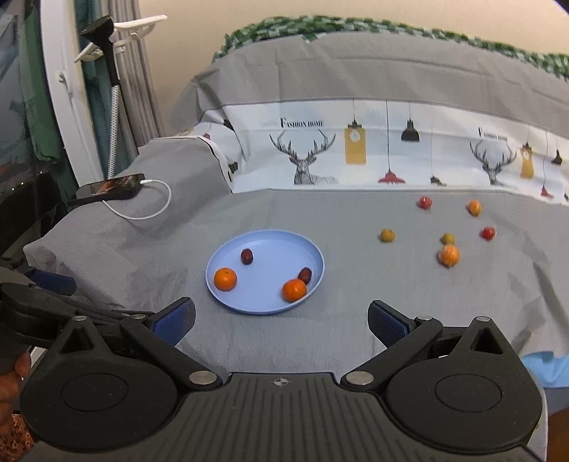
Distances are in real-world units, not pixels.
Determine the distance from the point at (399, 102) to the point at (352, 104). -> 5.5 inches
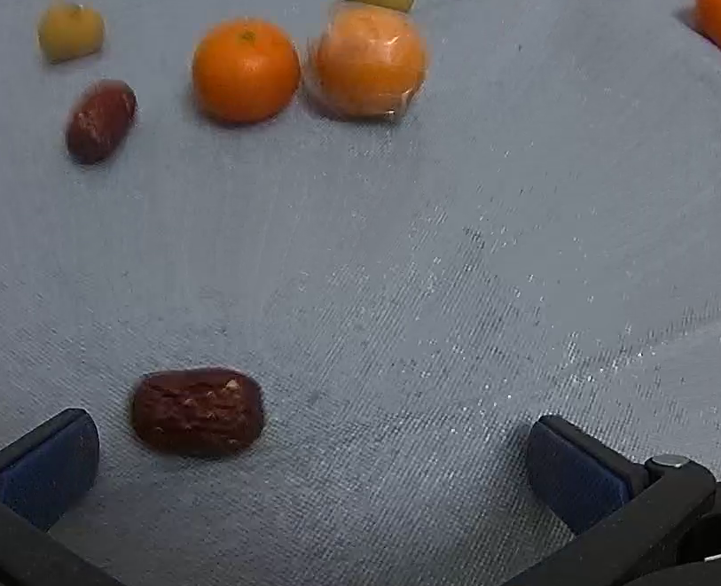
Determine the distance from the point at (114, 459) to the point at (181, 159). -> 4.0 inches
